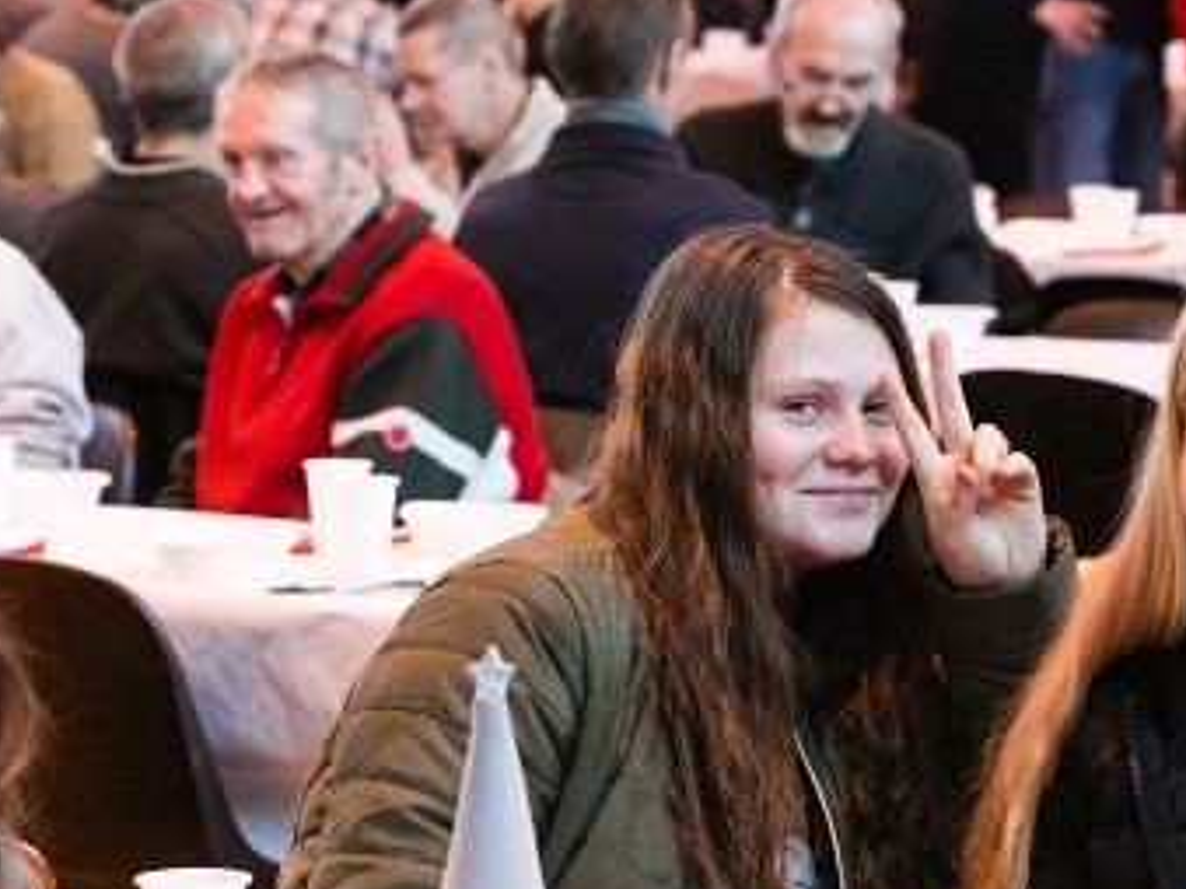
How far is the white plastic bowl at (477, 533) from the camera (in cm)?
519.5
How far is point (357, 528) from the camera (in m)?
5.133
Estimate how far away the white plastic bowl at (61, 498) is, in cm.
556.2
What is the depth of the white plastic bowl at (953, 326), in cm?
742.6
